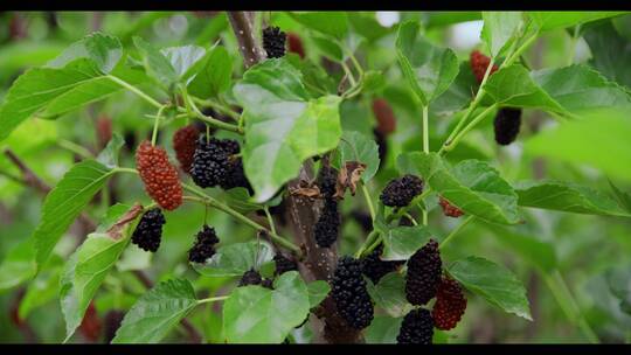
The ripe black mulberry seen at <352, 293> — how wide is it in reality (inches)? Answer in JSON.
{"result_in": 0.5}
Jaw opening for the tree branch seen at <300, 213> (inches)? Answer in JSON.
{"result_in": 0.4}
Would you mind estimating how wide the red berry seen at <159, 175> is (inches)? Answer in JSON.
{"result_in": 0.5}
Give an estimate of the overall length of the ripe black mulberry seen at <352, 293>. [inches] Answer in JSON.
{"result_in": 1.0}
Looking at this picture, how long is the red berry seen at <159, 175> (inches)? Answer in JSON.
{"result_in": 1.0}
Compute the depth of the ripe black mulberry seen at <352, 293> in camera coordinates. [inches] Answer in JSON.
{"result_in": 16.8}
